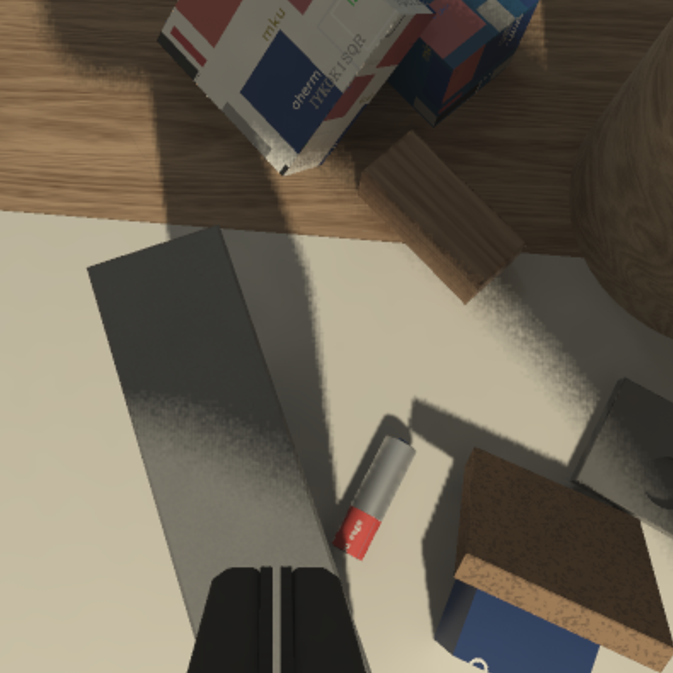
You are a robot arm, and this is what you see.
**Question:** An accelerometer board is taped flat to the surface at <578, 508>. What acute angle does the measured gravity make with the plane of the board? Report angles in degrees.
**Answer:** 34

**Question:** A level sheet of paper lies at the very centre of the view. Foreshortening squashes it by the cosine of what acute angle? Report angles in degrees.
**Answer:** 12

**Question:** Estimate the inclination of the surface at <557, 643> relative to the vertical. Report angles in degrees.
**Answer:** 90

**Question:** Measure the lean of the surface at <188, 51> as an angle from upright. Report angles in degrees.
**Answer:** 44

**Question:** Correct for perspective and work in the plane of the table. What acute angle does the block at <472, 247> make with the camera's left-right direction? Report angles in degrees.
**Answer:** 48

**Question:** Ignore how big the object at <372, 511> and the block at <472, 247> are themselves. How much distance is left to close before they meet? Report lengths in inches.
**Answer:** 3

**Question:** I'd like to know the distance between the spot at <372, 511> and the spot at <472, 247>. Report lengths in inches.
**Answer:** 5

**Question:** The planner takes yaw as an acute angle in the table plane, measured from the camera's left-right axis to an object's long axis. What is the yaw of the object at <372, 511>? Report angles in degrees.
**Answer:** 62

